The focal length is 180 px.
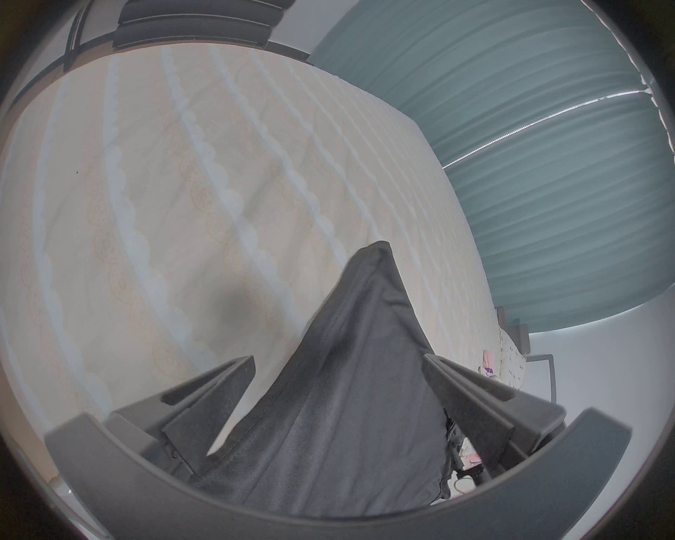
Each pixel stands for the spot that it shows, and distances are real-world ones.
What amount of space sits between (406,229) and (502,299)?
1.717 metres

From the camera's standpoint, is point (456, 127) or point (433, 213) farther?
point (456, 127)

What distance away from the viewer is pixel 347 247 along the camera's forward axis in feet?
0.666

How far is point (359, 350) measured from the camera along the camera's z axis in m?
0.174

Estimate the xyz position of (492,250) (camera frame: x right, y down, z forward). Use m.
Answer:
(1.244, -0.160, 1.178)

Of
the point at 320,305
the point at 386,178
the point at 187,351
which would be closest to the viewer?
the point at 187,351

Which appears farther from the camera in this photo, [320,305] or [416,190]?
[416,190]

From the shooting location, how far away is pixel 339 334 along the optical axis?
160 mm

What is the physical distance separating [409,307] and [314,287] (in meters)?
0.141

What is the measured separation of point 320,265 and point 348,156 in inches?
7.67

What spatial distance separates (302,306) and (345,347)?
0.057m

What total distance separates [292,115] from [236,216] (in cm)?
18.9

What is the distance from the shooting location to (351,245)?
0.207m

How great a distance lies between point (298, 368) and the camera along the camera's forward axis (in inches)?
5.01

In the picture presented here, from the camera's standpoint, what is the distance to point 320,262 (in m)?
0.175

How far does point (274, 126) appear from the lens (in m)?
0.177

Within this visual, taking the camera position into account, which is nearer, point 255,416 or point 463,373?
point 463,373

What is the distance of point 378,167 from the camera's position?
30.9 cm

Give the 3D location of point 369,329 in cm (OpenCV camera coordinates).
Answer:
(3.5, 6.4, 19.0)

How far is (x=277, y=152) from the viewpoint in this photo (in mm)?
170

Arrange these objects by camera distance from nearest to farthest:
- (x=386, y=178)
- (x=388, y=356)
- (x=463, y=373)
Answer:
1. (x=463, y=373)
2. (x=388, y=356)
3. (x=386, y=178)

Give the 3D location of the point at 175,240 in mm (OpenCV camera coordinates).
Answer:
(-110, -20, 98)

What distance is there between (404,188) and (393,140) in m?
0.203
